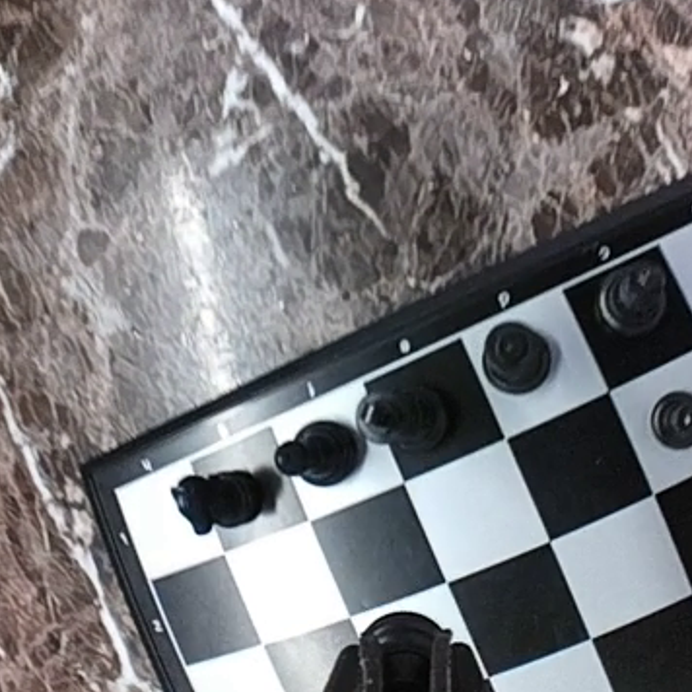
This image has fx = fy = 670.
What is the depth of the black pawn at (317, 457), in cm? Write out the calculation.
Actual size ≈ 1.8 cm
Edge pixels: (317, 422), (317, 484)
Size in the image = 484 − 422 = 62 px
Depth = focal length × actual size / size in the image = 670 × 1.8 / 62 = 19.5 cm
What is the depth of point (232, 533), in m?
0.20
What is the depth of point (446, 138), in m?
0.22
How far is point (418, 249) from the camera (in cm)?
21.3
